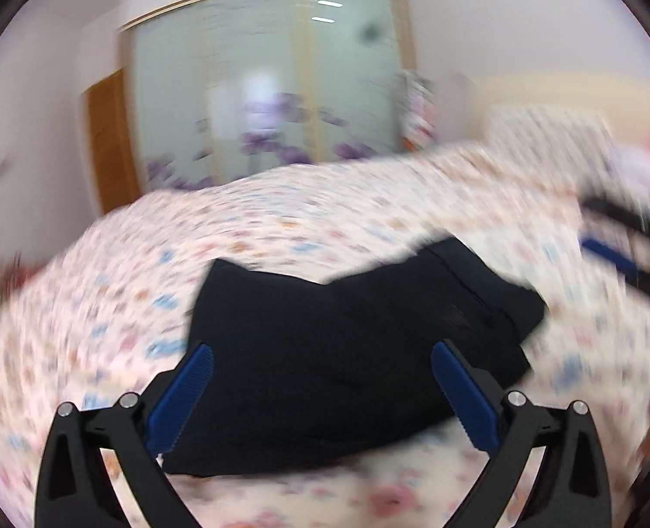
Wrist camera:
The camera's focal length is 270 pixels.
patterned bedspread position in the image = column 281, row 221
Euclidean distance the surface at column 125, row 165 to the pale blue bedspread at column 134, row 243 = no pale blue bedspread in this image
